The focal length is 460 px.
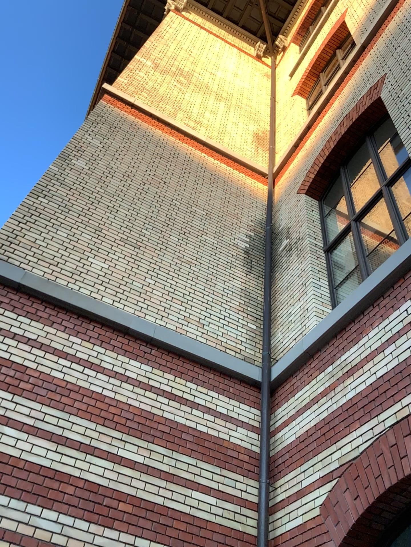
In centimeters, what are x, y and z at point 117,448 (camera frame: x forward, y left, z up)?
(402, 76, -159)

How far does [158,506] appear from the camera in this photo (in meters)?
3.84

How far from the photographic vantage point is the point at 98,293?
499cm

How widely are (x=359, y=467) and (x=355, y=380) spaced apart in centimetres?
75

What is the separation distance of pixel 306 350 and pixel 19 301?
2.97m

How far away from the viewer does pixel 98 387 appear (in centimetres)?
432

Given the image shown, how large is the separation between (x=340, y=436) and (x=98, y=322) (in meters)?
2.58

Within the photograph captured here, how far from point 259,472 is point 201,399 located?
893mm

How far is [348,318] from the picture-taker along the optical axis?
172 inches

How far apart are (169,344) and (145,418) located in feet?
2.92

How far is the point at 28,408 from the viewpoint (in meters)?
3.88

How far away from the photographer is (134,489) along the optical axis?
3.85m

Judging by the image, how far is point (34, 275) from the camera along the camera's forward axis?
4797 mm

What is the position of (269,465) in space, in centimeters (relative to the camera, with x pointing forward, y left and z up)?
(445, -63, -193)

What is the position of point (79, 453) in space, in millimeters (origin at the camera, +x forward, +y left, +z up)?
(3838, 1053, -1553)

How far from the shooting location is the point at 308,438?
13.6 ft

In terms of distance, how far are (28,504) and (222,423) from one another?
1971 mm

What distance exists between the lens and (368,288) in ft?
13.6
